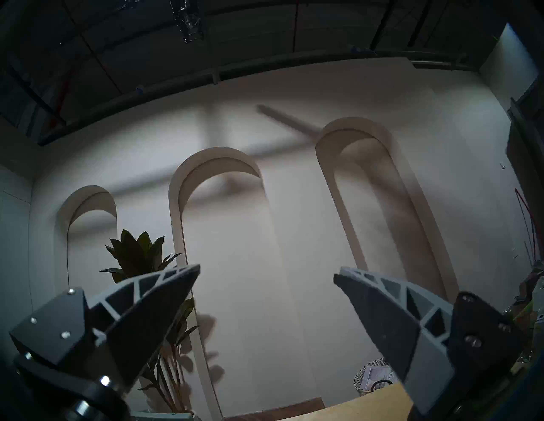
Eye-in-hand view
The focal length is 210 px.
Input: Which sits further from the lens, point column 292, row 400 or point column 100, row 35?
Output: I'd go with point column 100, row 35.
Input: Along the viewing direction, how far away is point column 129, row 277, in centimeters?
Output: 122 centimetres from the camera.
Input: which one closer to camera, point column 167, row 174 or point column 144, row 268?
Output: It looks like point column 144, row 268 is nearer.
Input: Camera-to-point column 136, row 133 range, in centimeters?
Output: 188 centimetres from the camera.
